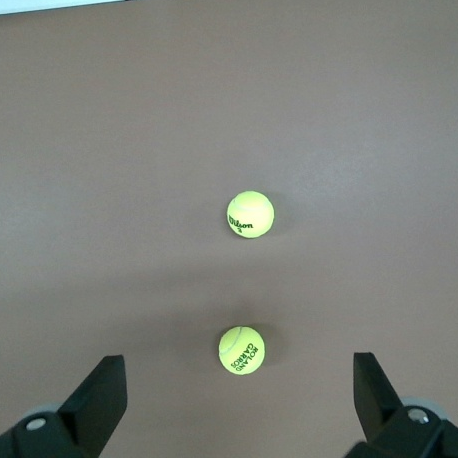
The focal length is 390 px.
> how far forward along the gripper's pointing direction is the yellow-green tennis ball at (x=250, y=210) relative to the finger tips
0.381m.
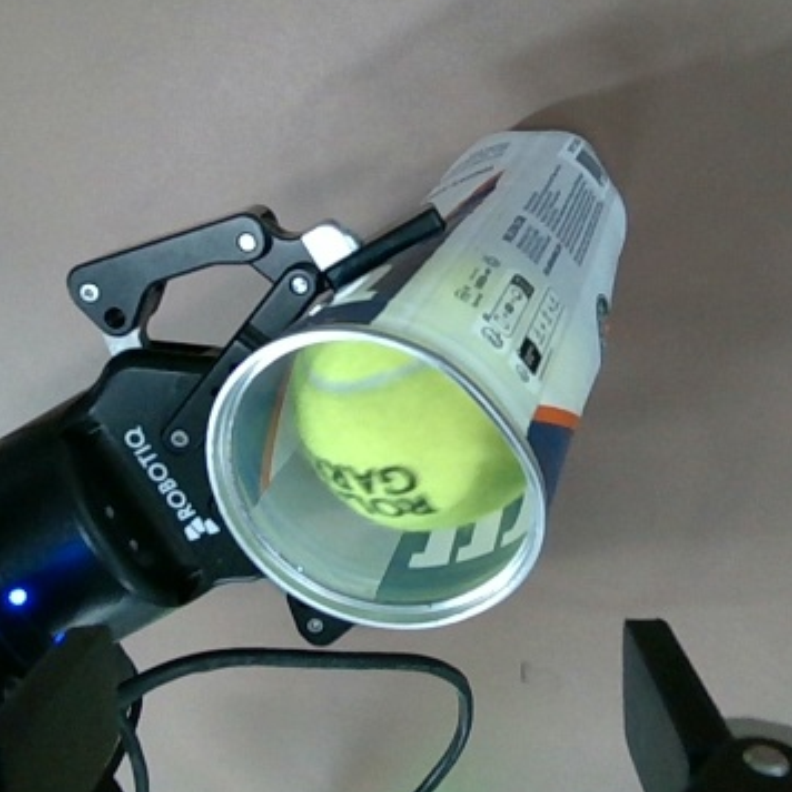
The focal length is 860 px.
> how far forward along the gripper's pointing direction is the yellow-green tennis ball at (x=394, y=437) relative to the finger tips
0.046m.
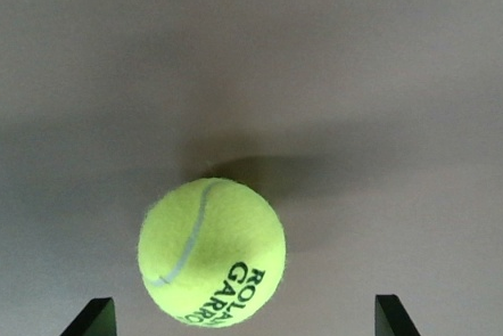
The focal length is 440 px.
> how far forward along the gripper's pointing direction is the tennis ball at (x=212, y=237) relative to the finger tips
0.013m.
